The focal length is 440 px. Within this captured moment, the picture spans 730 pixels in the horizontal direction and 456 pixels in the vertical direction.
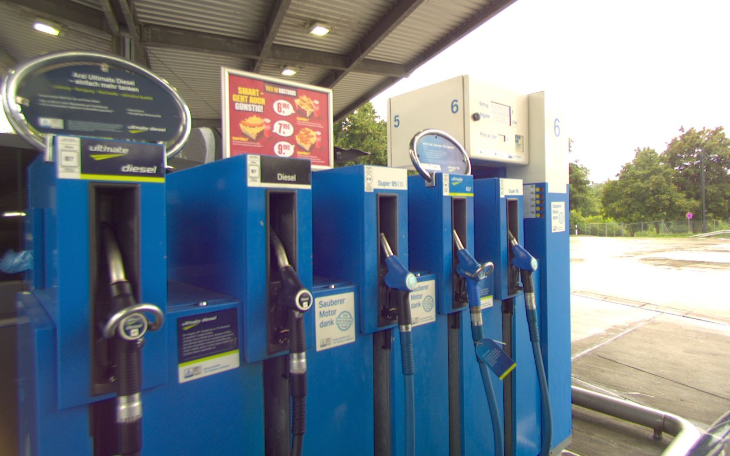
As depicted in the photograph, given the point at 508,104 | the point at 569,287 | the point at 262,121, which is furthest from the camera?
the point at 569,287

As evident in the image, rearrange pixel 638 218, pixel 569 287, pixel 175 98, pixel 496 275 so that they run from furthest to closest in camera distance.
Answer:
1. pixel 638 218
2. pixel 496 275
3. pixel 569 287
4. pixel 175 98

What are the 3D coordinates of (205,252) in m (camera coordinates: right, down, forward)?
(-0.88, 0.13, 2.41)

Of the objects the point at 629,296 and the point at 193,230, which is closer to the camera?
the point at 193,230

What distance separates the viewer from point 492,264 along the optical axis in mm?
13924

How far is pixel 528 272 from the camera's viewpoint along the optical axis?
11913mm

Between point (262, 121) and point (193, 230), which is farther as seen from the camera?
point (193, 230)

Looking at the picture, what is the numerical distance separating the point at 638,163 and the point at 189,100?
6059 cm

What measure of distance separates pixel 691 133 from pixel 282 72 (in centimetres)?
6476

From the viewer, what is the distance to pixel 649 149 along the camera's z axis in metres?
49.5

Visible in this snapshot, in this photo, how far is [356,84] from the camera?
157 cm

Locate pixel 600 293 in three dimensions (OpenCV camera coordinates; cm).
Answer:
(479, 127, 888)

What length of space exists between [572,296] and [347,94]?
8.27 meters

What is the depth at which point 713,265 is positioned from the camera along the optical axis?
14.5 m

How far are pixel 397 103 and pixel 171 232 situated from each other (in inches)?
51.9

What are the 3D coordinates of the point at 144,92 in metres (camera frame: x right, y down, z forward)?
(-0.51, -0.30, 1.00)

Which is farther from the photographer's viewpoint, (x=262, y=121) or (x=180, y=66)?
(x=262, y=121)

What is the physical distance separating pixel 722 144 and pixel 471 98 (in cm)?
6004

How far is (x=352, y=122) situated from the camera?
160cm

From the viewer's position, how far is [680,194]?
47.5 metres

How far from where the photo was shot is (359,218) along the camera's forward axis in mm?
2120

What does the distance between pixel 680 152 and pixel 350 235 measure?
61340mm

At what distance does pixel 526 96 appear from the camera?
6.75 ft
